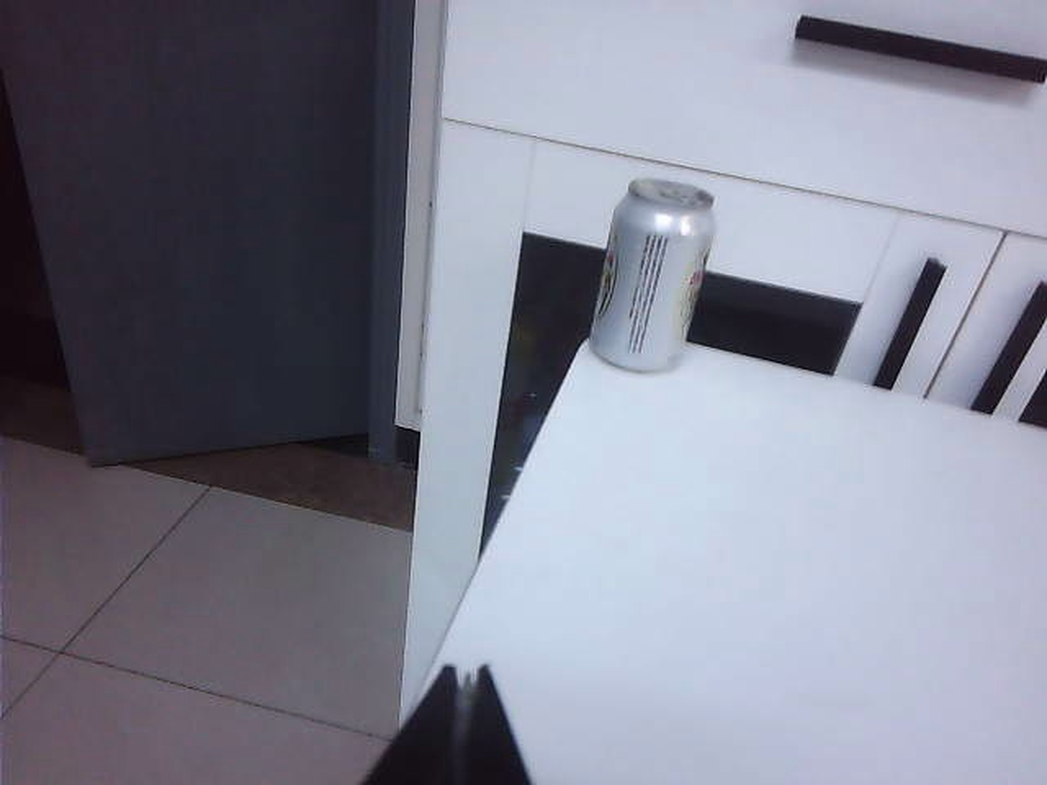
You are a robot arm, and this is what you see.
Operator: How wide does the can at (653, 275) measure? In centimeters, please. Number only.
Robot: 6
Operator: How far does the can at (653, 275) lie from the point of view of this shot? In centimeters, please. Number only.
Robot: 46
